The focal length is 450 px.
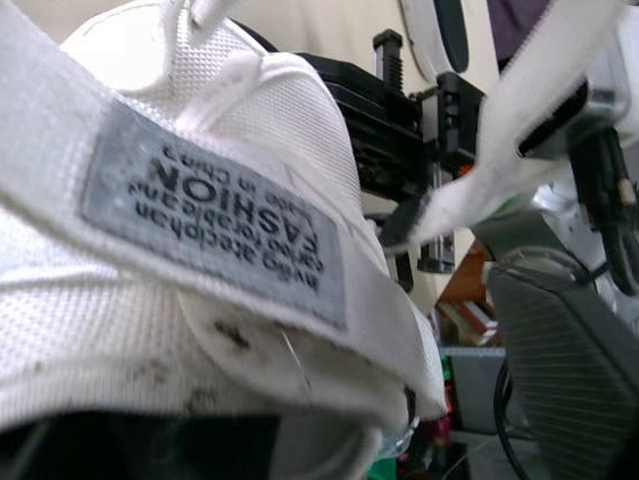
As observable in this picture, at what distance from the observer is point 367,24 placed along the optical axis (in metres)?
0.289

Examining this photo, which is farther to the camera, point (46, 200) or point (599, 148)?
point (599, 148)

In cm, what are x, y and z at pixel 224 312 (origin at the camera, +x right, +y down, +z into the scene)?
(-1.3, 1.0, 6.0)

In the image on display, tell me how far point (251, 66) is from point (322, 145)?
24 millimetres

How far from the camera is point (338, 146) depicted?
0.374 feet

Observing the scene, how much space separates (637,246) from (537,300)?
104 mm

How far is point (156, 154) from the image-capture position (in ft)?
0.215

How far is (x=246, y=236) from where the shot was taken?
0.064 meters

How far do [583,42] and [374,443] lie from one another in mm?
83

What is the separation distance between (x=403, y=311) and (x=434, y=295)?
263mm

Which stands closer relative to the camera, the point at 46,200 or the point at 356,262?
the point at 46,200

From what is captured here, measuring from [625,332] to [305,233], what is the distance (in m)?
0.050

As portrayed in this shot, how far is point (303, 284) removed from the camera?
0.067m

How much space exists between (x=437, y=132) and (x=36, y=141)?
0.154 metres

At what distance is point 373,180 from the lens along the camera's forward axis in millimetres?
196

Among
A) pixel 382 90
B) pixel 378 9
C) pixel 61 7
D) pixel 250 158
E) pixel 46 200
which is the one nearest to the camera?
pixel 46 200

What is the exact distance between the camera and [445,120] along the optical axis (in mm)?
178

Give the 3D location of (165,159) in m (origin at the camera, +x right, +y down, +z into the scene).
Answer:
(-0.023, -0.012, 0.066)

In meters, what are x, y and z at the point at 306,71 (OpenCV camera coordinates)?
(-0.003, -0.042, 0.112)

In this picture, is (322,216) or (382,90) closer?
(322,216)

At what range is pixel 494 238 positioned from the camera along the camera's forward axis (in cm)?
28.3

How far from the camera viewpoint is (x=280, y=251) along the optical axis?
2.62 inches

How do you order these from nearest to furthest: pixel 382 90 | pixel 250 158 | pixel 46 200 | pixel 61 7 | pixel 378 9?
pixel 46 200 < pixel 250 158 < pixel 61 7 < pixel 382 90 < pixel 378 9
